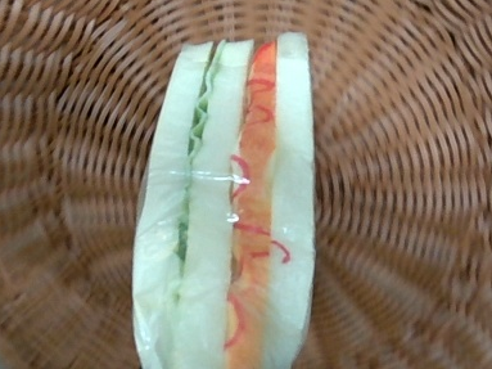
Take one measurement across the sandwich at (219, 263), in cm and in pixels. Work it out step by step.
True size ≈ 4.8 cm
Opposite edges: (134, 263), (314, 263)
Size in pixels = 314 - 134 = 180 px
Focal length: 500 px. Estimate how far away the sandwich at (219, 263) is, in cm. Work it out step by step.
Depth = focal length * true size / size in pixels = 500 * 4.8 / 180 = 13.3 cm
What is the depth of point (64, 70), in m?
0.239
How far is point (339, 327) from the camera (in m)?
0.265
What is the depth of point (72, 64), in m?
0.240
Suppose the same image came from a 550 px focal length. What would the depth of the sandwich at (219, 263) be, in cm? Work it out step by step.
Depth = focal length * true size / size in pixels = 550 * 4.8 / 180 = 14.7 cm
